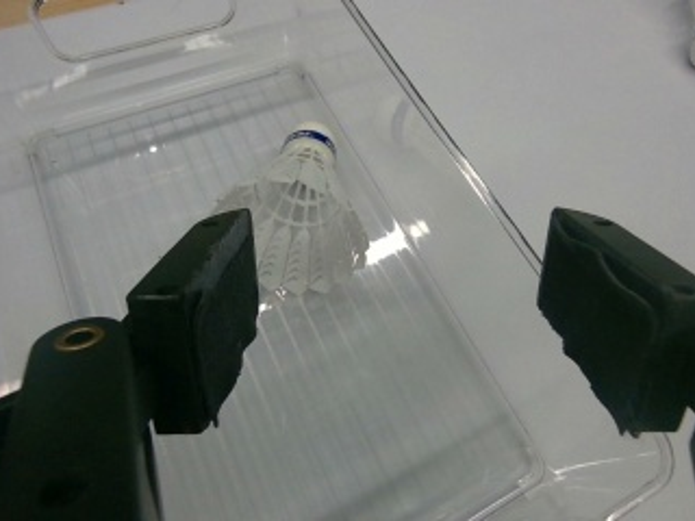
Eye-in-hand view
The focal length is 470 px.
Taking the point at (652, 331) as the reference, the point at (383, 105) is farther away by 20.1 cm.
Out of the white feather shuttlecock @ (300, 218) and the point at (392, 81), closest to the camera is the white feather shuttlecock @ (300, 218).
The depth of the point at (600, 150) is 26.8 cm.
